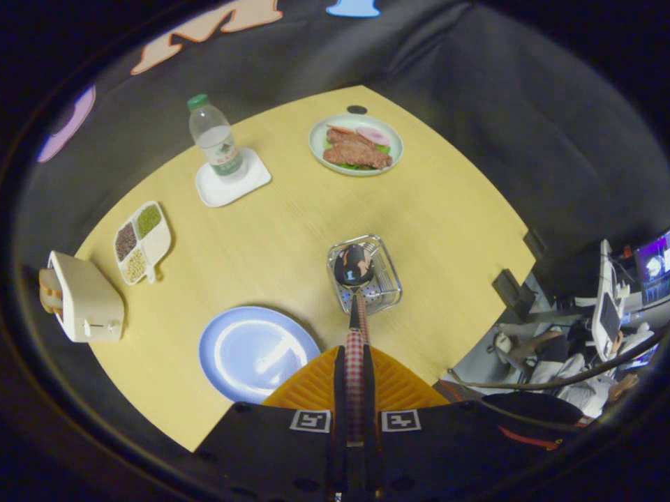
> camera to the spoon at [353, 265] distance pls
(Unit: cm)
19.4 centimeters
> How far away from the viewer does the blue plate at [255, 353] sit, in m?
0.317 meters
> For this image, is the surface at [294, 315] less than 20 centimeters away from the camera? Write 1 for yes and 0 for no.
0
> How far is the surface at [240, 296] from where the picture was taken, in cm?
35.0 centimeters
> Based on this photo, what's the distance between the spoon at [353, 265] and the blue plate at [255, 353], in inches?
10.1 inches
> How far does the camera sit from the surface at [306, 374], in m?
0.100 meters
